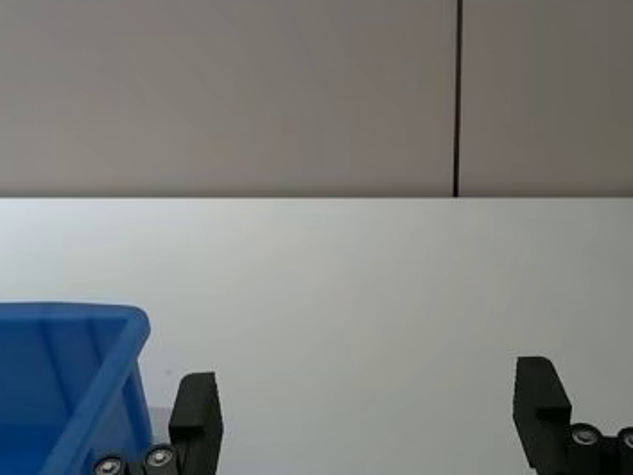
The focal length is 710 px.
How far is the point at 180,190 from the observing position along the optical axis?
611mm

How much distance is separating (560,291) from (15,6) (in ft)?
1.499

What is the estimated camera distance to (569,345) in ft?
1.338

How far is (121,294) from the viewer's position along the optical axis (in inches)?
19.11

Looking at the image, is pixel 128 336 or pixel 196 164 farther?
pixel 196 164

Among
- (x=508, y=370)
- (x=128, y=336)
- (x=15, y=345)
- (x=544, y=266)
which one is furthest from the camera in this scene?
(x=544, y=266)

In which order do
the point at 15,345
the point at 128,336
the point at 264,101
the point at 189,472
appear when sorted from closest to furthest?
the point at 189,472 → the point at 128,336 → the point at 15,345 → the point at 264,101

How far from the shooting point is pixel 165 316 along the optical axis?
1.516 feet

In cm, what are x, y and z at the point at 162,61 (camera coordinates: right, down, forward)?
(-12.1, -13.9, 55.5)

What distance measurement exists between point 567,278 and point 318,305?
6.54 inches

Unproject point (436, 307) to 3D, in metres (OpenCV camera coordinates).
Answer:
(0.077, 0.044, 0.448)

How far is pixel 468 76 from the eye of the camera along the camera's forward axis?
52.1 centimetres

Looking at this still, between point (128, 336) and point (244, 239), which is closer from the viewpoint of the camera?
point (128, 336)

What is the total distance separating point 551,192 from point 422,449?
0.940 feet

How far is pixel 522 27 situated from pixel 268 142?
217mm

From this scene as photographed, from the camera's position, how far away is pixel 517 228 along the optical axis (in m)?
0.520

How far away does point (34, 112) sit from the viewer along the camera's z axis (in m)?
0.595

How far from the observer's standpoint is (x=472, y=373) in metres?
0.394

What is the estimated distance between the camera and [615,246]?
0.489 meters

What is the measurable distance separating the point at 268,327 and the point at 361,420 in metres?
0.099

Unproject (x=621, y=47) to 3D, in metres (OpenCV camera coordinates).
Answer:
(0.220, -0.137, 0.492)

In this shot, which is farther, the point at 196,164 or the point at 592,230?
the point at 196,164

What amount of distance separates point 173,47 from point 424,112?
0.201 meters
